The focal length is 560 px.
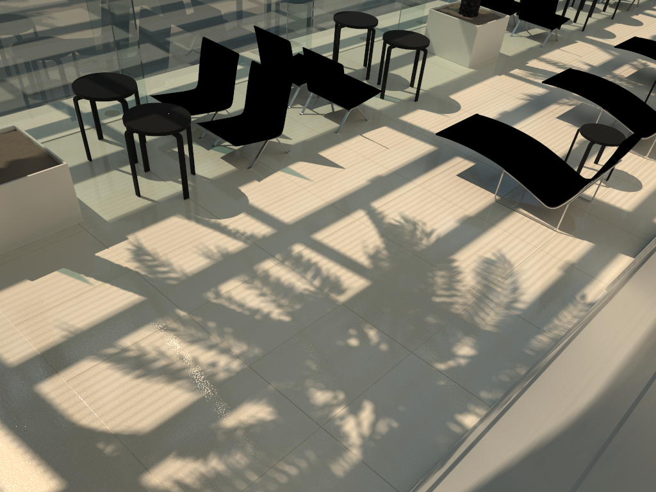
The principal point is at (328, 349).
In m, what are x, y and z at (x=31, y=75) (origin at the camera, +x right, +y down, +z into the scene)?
(-3.28, -3.03, 6.17)

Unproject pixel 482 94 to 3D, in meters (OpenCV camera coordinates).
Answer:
(2.43, -4.02, 8.78)

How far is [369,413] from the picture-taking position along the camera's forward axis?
4.33 metres

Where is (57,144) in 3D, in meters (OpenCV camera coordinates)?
(-3.23, -2.46, 6.68)

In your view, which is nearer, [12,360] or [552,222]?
[12,360]

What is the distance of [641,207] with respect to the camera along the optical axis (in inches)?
268

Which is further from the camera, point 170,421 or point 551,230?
point 551,230

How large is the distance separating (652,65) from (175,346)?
35.0ft

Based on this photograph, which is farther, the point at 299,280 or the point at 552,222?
the point at 552,222

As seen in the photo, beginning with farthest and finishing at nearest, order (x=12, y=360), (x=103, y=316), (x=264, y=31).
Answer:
(x=264, y=31), (x=103, y=316), (x=12, y=360)

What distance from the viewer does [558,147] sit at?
25.4 ft

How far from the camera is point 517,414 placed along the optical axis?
1.13 m

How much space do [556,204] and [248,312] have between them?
12.1ft

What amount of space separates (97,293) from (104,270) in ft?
1.03

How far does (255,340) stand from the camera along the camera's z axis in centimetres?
476

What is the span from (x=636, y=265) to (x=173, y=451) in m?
3.12

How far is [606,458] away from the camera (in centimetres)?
29

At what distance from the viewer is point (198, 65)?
764 cm

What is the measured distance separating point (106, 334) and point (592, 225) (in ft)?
17.6

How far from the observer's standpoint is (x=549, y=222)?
6.41 m

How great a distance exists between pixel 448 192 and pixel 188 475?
4617mm

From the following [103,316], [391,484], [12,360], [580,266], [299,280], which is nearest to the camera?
[391,484]

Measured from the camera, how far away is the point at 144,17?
673 cm
